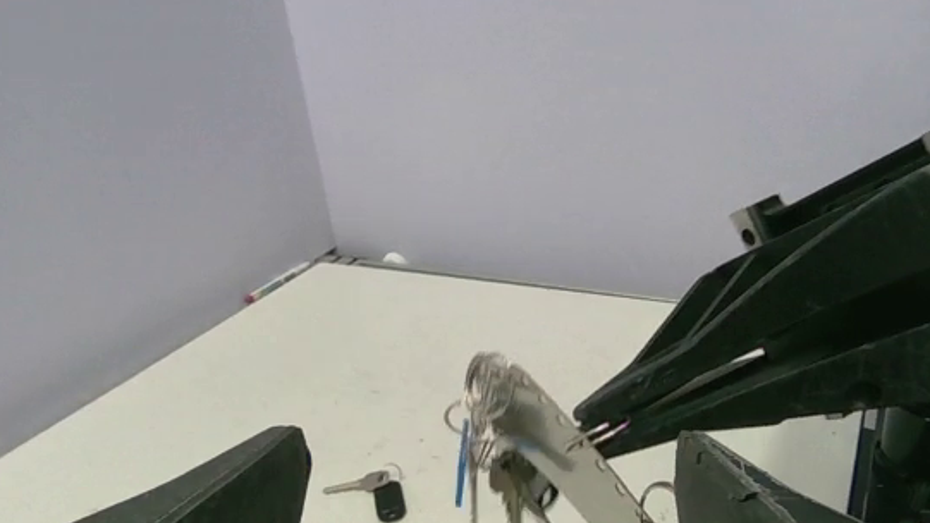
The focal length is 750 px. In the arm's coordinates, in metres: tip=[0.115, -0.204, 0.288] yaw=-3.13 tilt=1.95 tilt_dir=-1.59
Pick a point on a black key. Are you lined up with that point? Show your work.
Black key: pixel (387, 494)
Where the gripper would land if lowered vertically: below the picture
Error right in the picture ~ -0.116 m
Error up in the picture ~ 0.328 m
Picture right, in the arm's axes = (cos(yaw), sin(yaw)) = (cos(-3.13), sin(-3.13)) = (-1.000, -0.012)
Picture up, in the arm's axes = (-sin(yaw), cos(yaw)) = (0.012, -1.000)
Move = error right * picture right + error up * picture up = -0.116 * (-1.000, -0.012) + 0.328 * (0.012, -1.000) = (0.120, -0.327) m
Goal = tip + move = (0.115, -0.204) + (0.120, -0.327) = (0.235, -0.531) m
Distance to move = sqrt(0.120**2 + (-0.327)**2) = 0.348 m
Lined up (within 0.02 m)? 0.348 >= 0.02, so no
